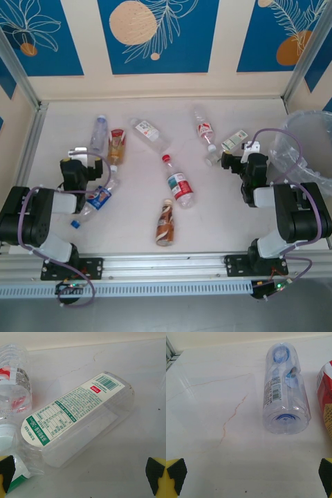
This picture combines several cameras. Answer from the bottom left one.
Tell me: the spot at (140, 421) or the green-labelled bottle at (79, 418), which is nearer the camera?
Going with the green-labelled bottle at (79, 418).

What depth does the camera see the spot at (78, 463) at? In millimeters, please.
Its depth is about 167 millimeters.

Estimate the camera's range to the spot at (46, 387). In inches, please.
Approximately 10.5 inches.

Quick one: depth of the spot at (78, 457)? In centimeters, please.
I'd say 17.1 centimeters.

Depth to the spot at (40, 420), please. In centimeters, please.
It's roughly 13.3 centimeters from the lens.

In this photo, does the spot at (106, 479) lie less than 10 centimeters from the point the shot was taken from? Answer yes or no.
No.

